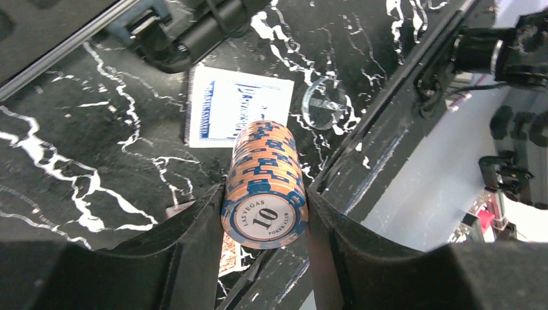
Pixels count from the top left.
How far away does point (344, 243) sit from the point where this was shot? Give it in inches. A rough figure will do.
That's 3 in.
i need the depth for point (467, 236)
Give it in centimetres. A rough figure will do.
73 cm.
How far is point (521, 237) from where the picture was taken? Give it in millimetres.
Roughly 889 mm.
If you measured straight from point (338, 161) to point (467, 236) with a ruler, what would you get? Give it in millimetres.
About 601 mm apart.
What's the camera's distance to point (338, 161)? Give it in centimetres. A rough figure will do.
Roughly 37 cm.
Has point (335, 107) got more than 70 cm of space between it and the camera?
Nope
